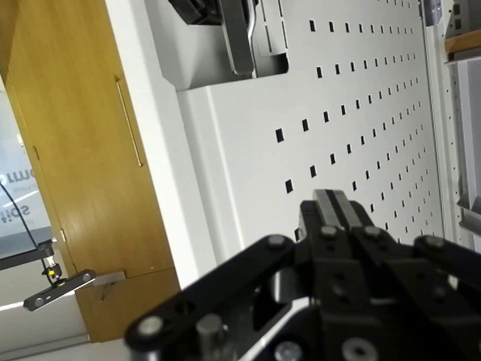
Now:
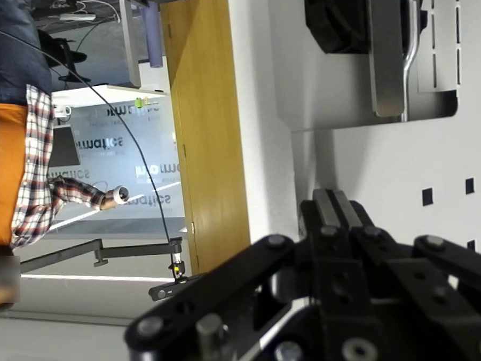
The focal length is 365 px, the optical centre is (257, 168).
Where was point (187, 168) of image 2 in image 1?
[43, 172]
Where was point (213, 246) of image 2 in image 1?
[90, 250]
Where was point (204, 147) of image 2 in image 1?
[60, 145]
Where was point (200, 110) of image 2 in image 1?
[48, 106]
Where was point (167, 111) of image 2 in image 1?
[5, 111]
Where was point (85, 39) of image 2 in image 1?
out of view
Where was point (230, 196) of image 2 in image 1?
[100, 194]
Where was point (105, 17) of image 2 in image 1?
out of view
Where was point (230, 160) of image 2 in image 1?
[94, 155]
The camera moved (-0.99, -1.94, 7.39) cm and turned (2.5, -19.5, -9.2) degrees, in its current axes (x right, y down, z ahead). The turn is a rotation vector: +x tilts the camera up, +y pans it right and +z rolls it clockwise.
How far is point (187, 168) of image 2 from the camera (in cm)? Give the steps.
Match in image 1: (43, 172)
Lens distortion: small
Corrected for the turn = (43, 172) rotated by (-2.5, 19.5, 9.2) degrees = (187, 166)
Shift in y = 166 - 168 = -2 px, too small to triangulate
Depth ≈ 329.6 cm
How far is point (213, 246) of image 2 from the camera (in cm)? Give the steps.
Match in image 1: (90, 250)
Lens distortion: small
Corrected for the turn = (90, 250) rotated by (-2.5, 19.5, 9.2) degrees = (212, 242)
Shift in y = 242 - 246 = -4 px, too small to triangulate
Depth ≈ 331.6 cm
